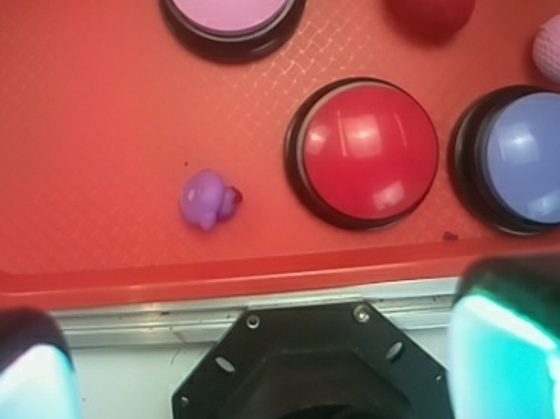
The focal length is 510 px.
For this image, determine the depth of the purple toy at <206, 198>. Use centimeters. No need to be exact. Approximately 27 cm.
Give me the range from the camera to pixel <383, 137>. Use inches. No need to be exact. Approximately 10 in.
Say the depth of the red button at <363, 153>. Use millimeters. Approximately 263 mm.
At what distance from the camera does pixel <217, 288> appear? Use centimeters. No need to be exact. Approximately 28 cm.
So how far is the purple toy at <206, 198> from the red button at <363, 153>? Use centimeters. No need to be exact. Approximately 9 cm.
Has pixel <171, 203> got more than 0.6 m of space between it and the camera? No.
